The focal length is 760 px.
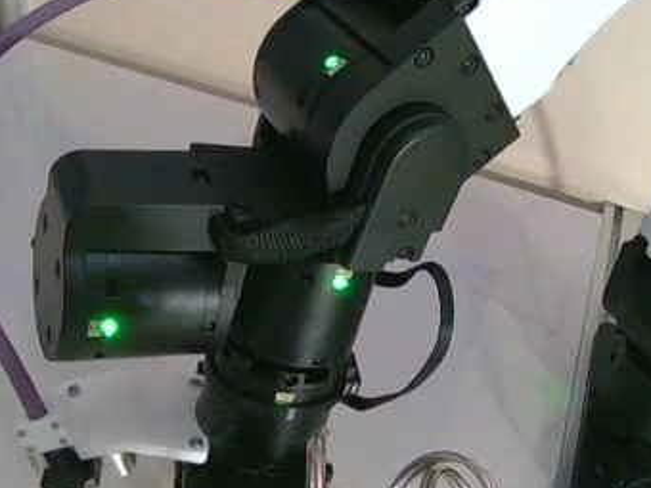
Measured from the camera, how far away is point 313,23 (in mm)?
235

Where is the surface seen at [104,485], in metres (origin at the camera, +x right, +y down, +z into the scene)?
(-0.127, 0.139, 0.423)

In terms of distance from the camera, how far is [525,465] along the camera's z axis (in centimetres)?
47.7

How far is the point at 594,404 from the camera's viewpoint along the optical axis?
510mm

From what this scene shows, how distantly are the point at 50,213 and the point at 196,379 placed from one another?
112 mm

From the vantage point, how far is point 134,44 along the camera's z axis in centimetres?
89.6

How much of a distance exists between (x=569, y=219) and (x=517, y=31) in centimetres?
53.4

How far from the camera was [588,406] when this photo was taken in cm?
51.4

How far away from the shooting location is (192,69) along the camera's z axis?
0.882 m

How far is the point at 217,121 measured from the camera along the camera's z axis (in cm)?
80.1

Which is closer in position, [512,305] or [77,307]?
[77,307]

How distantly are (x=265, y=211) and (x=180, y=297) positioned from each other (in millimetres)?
40

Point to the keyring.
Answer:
[314,487]

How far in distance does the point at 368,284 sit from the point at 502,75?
82 mm

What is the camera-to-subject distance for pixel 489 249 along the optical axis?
674 millimetres

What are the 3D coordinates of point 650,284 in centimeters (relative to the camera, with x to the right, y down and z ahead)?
(18.9, 2.4, 44.3)

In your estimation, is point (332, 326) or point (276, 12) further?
point (276, 12)

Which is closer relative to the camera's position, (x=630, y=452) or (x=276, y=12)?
(x=630, y=452)
